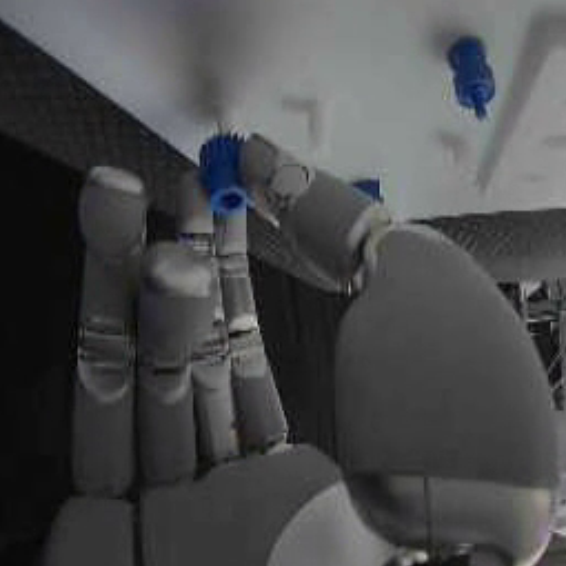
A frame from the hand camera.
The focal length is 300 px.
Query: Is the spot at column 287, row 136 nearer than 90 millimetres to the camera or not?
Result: no
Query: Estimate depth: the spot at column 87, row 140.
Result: 140 millimetres
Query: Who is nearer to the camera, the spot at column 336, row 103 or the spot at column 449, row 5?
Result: the spot at column 449, row 5
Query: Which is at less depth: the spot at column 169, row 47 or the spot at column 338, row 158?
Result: the spot at column 169, row 47
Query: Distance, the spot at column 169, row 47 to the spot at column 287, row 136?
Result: 68 millimetres
